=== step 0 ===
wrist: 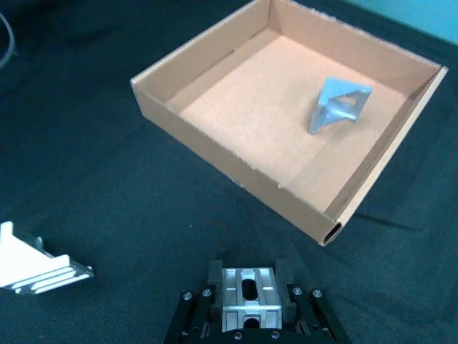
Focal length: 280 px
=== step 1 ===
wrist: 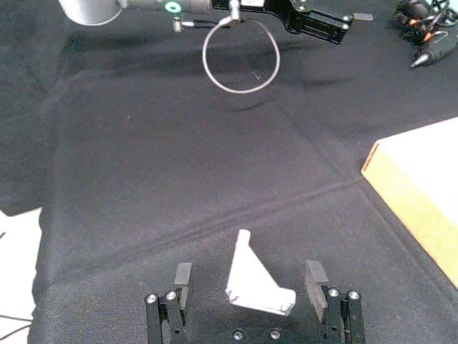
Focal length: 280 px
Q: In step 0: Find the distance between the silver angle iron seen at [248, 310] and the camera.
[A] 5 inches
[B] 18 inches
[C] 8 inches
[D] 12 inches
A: A
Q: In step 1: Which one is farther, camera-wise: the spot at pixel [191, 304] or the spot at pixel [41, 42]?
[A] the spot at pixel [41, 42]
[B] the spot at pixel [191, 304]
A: A
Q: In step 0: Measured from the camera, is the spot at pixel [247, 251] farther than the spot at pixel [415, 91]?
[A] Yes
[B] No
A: B
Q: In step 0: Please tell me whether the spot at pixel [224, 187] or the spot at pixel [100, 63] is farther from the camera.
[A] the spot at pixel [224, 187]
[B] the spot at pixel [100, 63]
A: B
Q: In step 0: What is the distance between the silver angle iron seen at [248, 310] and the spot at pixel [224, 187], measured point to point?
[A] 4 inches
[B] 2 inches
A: A
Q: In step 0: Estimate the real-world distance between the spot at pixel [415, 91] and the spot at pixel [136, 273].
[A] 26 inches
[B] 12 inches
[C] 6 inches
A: B
